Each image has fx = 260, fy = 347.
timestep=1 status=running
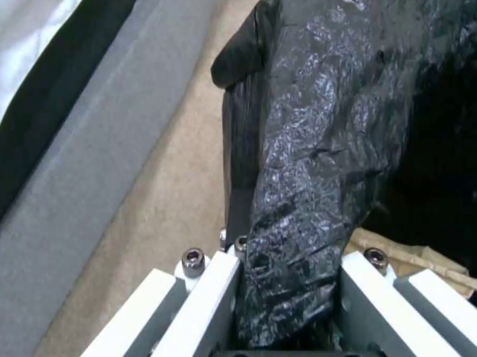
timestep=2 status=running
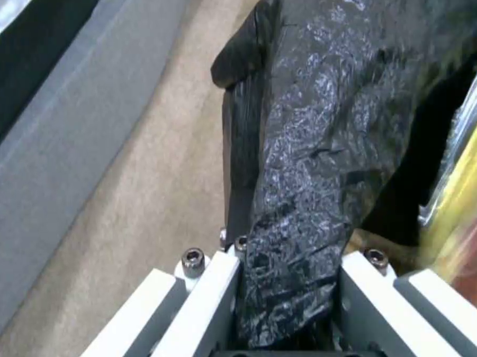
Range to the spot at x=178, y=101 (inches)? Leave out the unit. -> 23.8
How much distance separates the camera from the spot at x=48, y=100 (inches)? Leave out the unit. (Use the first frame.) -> 12.2
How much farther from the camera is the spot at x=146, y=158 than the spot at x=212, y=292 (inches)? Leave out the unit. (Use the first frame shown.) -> 17.8
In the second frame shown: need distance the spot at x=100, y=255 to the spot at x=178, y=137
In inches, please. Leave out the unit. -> 9.0
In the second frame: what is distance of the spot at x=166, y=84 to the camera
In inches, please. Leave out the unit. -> 24.6
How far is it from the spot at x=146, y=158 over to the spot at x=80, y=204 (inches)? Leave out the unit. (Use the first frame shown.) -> 6.1
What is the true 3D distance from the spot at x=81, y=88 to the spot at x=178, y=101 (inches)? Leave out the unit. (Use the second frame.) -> 8.8
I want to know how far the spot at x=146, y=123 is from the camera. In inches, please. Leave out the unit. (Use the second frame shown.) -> 22.8
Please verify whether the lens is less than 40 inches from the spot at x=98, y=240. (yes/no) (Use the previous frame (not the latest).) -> yes
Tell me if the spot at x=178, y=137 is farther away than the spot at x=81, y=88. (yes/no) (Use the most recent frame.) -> yes
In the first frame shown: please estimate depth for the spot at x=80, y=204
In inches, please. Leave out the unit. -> 15.8
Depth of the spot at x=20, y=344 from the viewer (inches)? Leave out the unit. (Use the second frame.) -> 16.4
